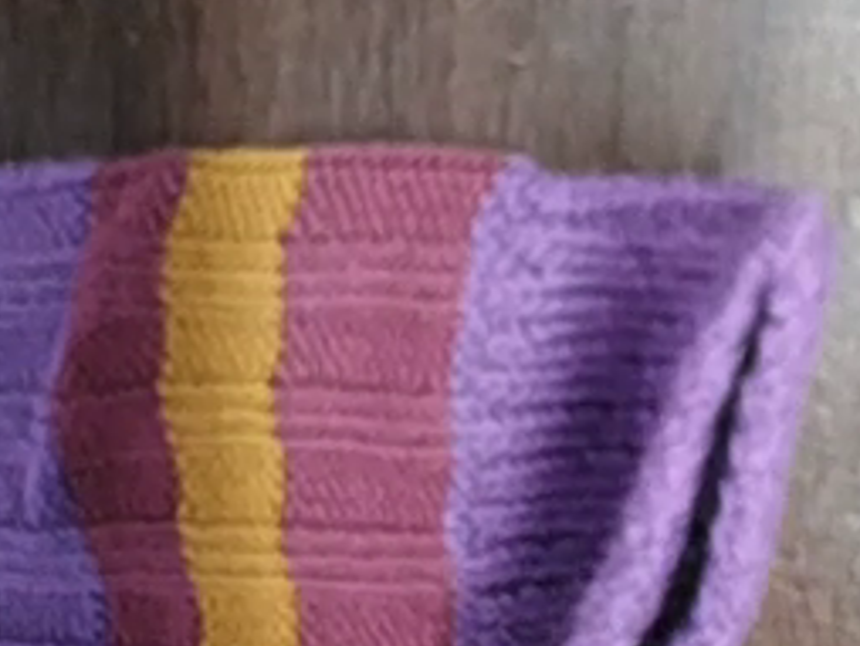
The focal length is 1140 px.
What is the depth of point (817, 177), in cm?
9.4
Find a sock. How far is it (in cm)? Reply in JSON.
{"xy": [72, 566], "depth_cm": 8.9}
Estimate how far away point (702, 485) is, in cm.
8.5
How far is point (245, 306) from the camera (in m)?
0.087
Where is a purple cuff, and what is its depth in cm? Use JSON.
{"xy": [645, 312], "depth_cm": 8.7}
